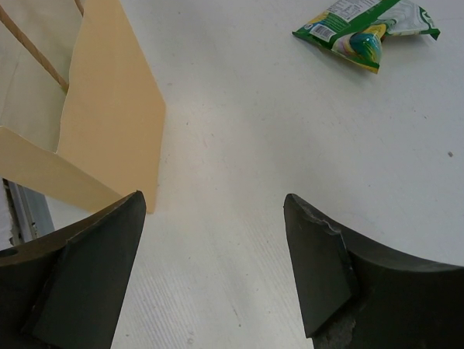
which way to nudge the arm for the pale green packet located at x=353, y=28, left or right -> Right
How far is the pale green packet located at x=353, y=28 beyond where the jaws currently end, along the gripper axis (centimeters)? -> 32 cm
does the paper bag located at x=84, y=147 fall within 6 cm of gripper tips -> No
